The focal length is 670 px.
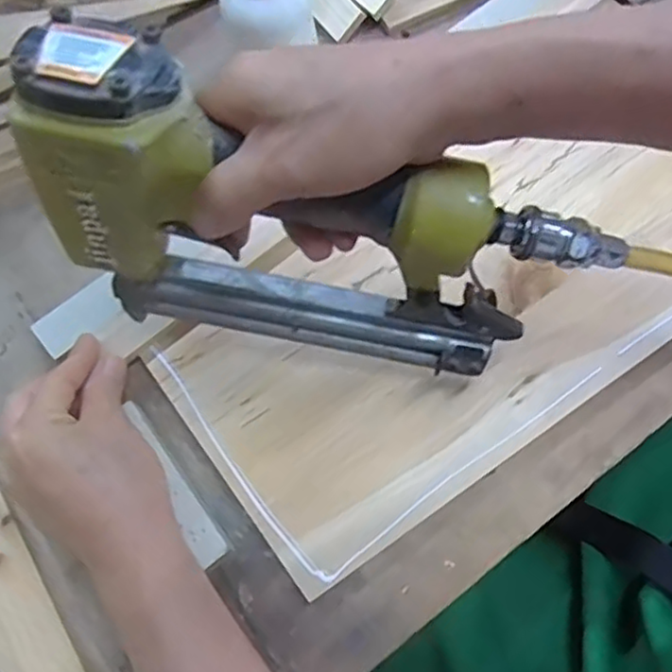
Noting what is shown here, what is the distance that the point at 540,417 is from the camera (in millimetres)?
388

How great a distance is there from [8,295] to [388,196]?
11.34 inches

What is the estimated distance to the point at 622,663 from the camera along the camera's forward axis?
0.39 meters

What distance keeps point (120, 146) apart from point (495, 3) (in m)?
0.37

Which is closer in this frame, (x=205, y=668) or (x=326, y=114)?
(x=326, y=114)

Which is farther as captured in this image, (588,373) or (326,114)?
(588,373)

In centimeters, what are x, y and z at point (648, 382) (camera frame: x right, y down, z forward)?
(18.7, 2.8, 40.0)

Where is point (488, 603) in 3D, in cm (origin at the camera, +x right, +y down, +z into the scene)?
(10.2, 17.9, 45.2)

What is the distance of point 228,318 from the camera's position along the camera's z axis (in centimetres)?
37.2

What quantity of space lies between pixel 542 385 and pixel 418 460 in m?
0.09

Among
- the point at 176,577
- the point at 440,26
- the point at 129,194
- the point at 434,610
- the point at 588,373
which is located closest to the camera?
the point at 129,194

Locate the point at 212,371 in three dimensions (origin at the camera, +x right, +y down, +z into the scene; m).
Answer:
(-0.074, 0.022, 0.406)

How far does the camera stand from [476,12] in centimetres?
51.6

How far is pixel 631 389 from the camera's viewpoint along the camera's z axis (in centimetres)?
39.8

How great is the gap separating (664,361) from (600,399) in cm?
4.8

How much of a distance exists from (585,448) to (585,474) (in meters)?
0.01

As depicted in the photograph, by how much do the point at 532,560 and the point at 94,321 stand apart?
0.33 meters

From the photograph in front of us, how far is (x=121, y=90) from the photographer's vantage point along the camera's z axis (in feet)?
0.81

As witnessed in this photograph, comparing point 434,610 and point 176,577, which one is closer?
point 176,577

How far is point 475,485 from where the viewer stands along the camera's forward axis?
1.256ft

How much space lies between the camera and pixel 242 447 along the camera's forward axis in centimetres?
38.6

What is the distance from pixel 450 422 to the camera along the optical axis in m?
0.39

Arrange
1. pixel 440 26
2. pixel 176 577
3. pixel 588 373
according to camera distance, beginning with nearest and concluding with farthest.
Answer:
pixel 176 577 < pixel 588 373 < pixel 440 26
